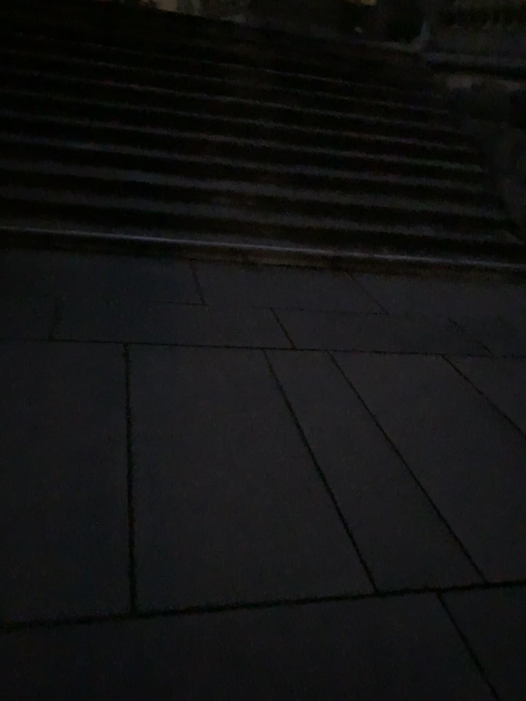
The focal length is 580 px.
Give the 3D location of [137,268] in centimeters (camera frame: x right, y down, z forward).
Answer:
(-90, -54, 419)

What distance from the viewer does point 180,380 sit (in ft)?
9.29

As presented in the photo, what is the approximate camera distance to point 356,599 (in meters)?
1.78

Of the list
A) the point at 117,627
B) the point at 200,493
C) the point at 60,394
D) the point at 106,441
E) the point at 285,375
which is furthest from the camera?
the point at 285,375

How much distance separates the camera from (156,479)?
2146mm

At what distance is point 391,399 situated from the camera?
301 cm

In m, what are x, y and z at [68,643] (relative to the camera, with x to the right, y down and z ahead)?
(-0.51, 0.79, 1.51)

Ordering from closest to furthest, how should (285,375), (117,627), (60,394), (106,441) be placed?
(117,627), (106,441), (60,394), (285,375)

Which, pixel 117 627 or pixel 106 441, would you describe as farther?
pixel 106 441

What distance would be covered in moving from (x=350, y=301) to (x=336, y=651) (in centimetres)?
298

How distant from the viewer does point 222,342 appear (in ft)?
10.9

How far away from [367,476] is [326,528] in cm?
39

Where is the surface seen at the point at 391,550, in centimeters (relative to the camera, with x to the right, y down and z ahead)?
(45, 72, 200)

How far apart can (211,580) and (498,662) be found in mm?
864

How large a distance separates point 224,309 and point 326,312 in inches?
28.8

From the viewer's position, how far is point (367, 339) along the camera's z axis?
12.1ft

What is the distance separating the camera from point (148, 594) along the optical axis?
5.52ft

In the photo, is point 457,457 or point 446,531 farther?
point 457,457

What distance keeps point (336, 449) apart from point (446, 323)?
6.64 ft

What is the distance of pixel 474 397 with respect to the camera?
316cm

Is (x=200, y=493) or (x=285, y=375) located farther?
(x=285, y=375)

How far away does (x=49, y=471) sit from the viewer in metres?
2.10

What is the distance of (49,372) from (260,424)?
102 cm
